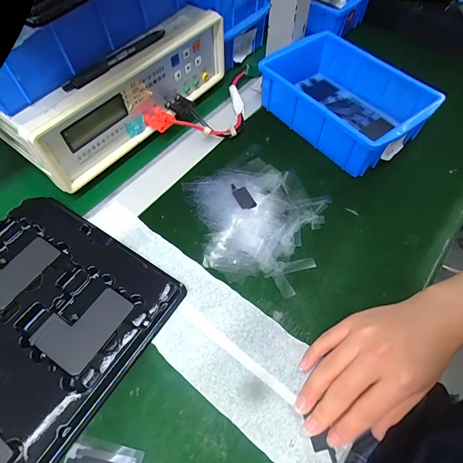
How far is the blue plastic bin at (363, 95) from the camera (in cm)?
42.5
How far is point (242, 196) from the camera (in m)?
0.379
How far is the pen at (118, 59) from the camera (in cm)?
35.2
